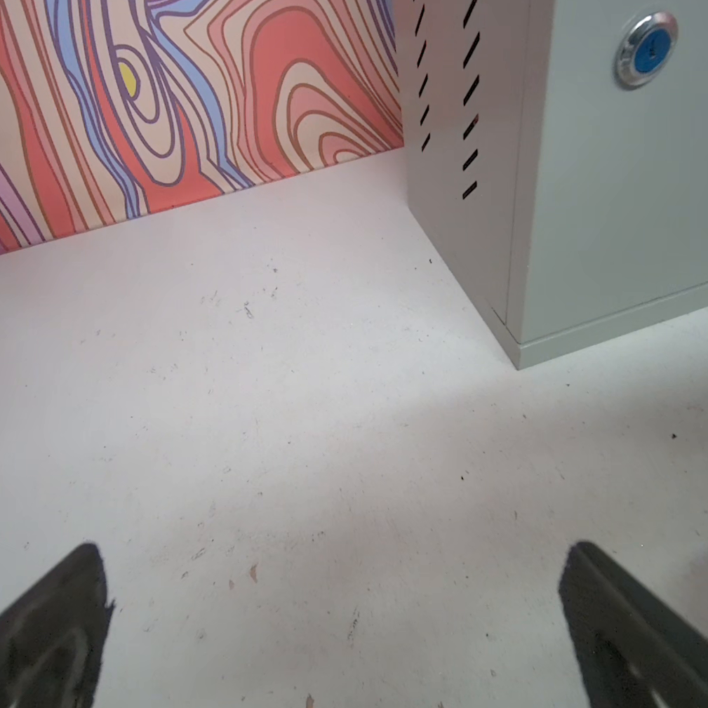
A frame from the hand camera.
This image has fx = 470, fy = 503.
Is the round lock to the gripper's left or to its right? Reply in plain English.
Answer: The lateral correction needed for the round lock is to the right.
how far forward along the approach axis is the round lock relative to the finger tips
[meters] Reply in plain English.
Answer: Projected onto the approach axis, the distance from the fingertips to the round lock comes to 0.154 m.
Tell me whether the round lock is above or below the gripper axis in the wrist view, and how far. [meters] Reply in plain English.
Answer: Looking through the wrist camera, the vertical separation between the gripper's forward line and the round lock is 0.092 m up.
